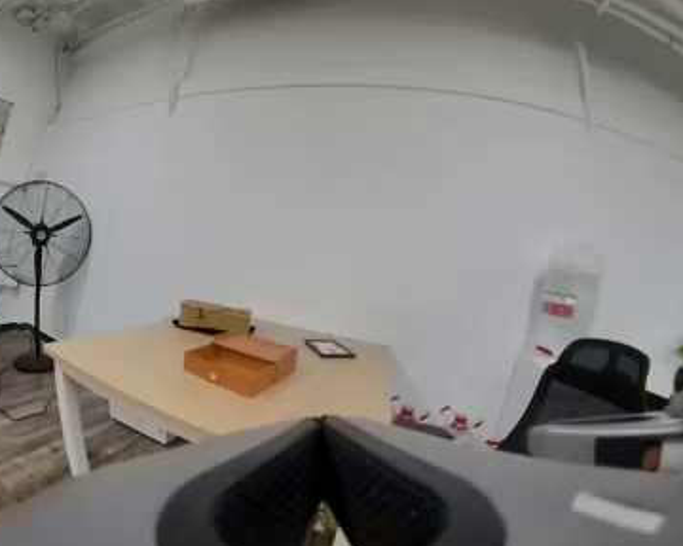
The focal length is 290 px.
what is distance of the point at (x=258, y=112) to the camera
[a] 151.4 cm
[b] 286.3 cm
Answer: a
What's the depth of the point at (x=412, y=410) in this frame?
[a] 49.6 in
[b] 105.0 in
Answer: a
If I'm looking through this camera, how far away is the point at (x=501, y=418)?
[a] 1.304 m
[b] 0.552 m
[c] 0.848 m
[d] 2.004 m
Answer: a
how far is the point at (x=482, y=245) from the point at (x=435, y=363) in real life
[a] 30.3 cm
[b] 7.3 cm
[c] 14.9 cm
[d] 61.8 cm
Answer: d
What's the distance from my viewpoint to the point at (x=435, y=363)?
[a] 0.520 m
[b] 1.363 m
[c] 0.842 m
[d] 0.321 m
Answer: b
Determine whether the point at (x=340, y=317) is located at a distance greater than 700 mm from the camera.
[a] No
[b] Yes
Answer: b
